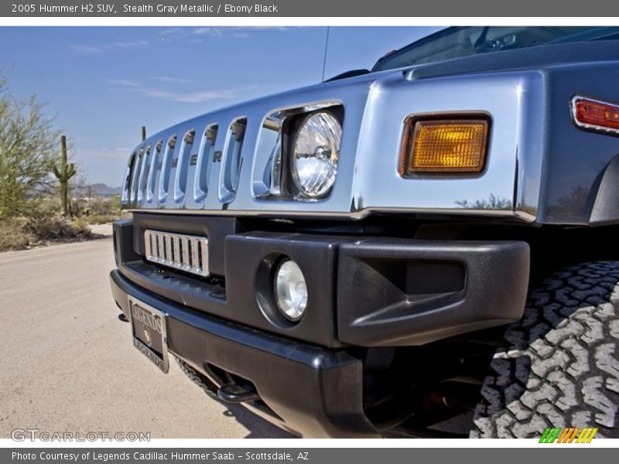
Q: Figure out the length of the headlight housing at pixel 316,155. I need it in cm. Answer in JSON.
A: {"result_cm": 17}
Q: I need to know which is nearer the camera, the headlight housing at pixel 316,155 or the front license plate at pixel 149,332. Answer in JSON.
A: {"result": "headlight housing"}
